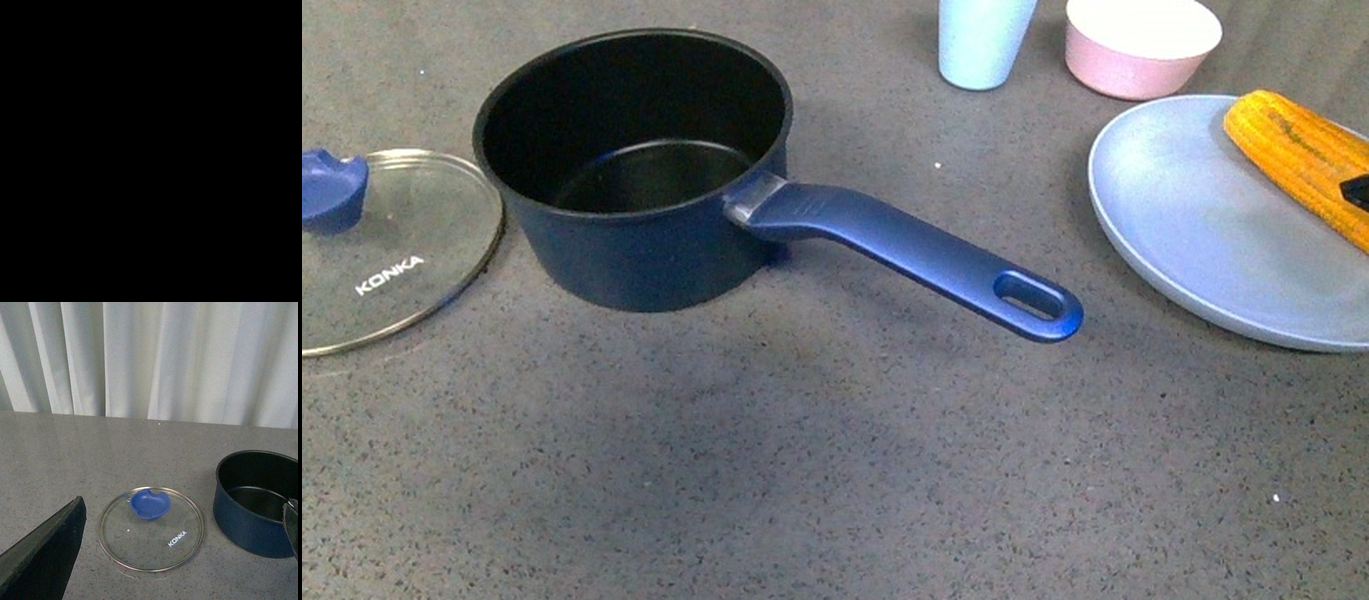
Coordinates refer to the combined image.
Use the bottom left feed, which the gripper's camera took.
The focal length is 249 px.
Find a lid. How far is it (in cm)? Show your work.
Position in the image: (151, 528)
Opposite edges: (98, 529), (204, 529)
Apparent size = 204 - 98 = 106 px
Real size ≈ 16.7 cm
Distance = focal length · real size / apparent size = 249 · 16.7 / 106 = 39.2 cm
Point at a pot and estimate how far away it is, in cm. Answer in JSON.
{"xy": [272, 501], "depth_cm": 45.1}
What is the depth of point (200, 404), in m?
0.718
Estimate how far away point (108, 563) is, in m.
0.342
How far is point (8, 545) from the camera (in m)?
0.364
